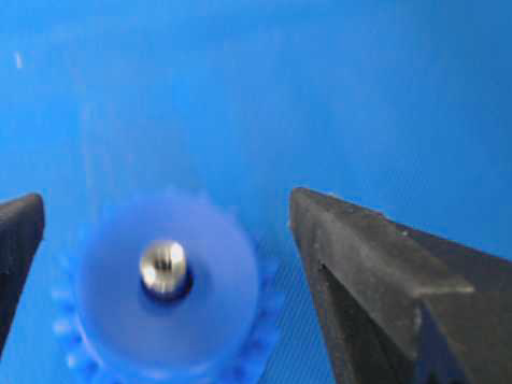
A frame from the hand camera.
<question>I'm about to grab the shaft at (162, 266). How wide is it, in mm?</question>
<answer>12 millimeters</answer>
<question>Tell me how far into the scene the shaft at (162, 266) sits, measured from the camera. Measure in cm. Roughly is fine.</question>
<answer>18 centimeters</answer>
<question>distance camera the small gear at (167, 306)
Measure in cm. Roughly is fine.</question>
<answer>18 centimeters</answer>
